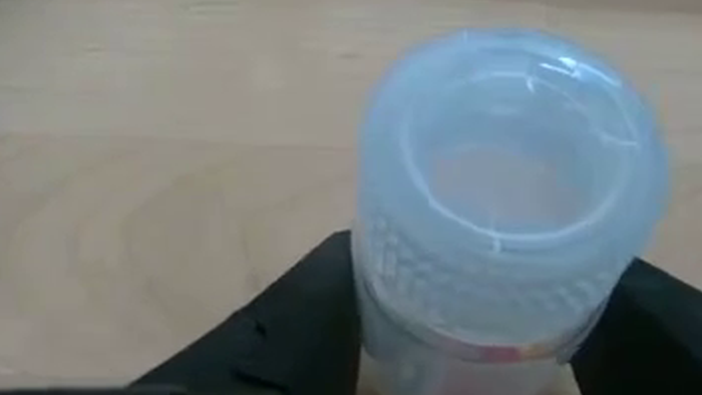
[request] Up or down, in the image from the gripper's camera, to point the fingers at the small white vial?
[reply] up
